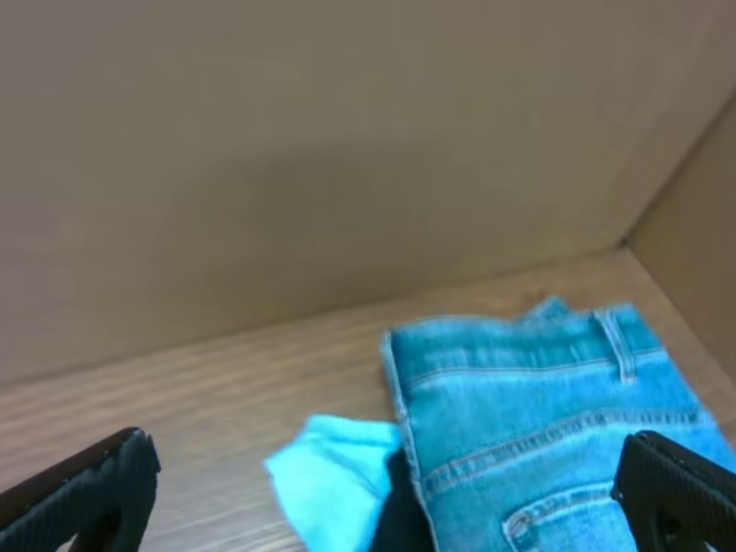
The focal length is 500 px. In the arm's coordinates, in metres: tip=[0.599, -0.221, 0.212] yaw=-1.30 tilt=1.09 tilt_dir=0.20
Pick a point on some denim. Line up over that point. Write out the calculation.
Denim: pixel (525, 393)
Going straight down, the gripper lands: below the picture
Offset right in the picture ~ 0.104 m
Offset up in the picture ~ 0.091 m
Picture right, in the arm's axes = (cos(yaw), sin(yaw)) = (cos(-1.30), sin(-1.30)) = (0.267, -0.964)
Picture up, in the arm's axes = (-sin(yaw), cos(yaw)) = (0.964, 0.267)
Move = offset right * picture right + offset up * picture up = 0.104 * (0.267, -0.964) + 0.091 * (0.964, 0.267) = (0.115, -0.076) m
Goal = tip + move = (0.599, -0.221) + (0.115, -0.076) = (0.714, -0.297) m
Distance to move = sqrt(0.115**2 + (-0.076)**2) = 0.138 m
Lined up before moving (within 0.02 m)? 0.138 >= 0.02, so no
